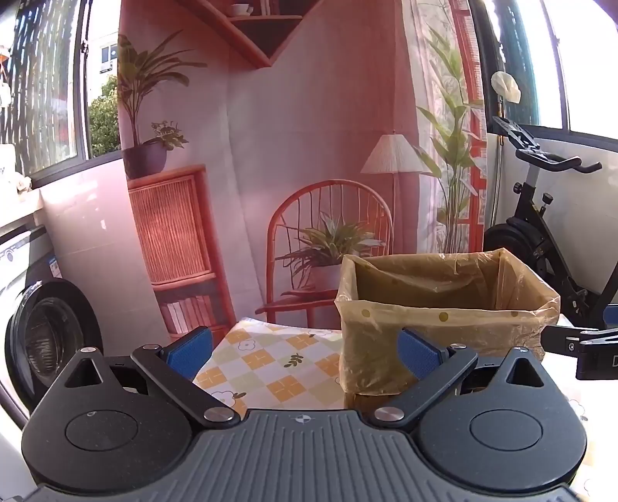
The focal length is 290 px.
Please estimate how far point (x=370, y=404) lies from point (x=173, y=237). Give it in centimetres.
59 cm
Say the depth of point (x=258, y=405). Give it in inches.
18 in
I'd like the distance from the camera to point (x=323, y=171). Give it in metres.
0.75 m
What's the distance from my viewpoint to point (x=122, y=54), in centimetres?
46 cm
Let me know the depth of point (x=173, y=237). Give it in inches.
26 in
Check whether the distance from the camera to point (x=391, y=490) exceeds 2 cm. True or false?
True
